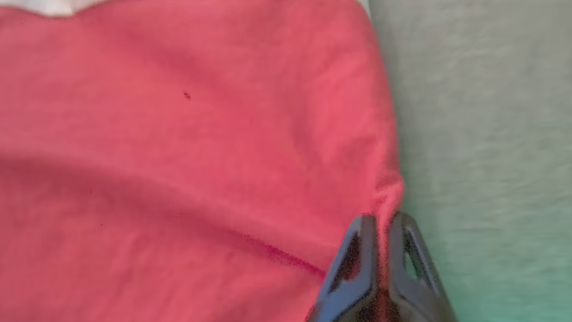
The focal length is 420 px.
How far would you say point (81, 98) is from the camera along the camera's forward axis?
17.2 centimetres

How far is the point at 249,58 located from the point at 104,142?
0.056 metres

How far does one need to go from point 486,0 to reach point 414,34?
26 mm

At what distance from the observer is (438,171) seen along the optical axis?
115mm

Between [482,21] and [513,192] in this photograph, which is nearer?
[513,192]

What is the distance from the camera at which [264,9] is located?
155mm

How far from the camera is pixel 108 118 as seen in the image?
164mm

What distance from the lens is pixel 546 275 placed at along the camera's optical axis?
9.1 centimetres

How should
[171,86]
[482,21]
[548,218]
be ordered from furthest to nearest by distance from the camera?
[171,86]
[482,21]
[548,218]

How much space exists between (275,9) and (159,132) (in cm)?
5.7

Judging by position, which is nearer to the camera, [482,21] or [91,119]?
[482,21]

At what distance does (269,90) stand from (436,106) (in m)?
0.053

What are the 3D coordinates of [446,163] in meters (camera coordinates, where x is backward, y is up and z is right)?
(-0.115, 0.000, 0.045)

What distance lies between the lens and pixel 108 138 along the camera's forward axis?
6.22 inches

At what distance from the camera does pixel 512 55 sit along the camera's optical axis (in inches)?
4.68

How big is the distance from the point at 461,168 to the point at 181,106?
9.6cm

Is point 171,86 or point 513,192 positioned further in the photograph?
point 171,86

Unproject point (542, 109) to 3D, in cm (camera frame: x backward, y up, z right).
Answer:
(-10.7, 1.5, 7.0)

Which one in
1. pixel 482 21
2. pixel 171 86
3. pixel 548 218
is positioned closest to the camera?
pixel 548 218

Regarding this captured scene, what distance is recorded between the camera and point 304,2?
0.487 feet

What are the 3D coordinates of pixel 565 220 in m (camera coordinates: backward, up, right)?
(-0.094, -0.015, 0.069)

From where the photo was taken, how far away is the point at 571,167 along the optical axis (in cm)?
9.8
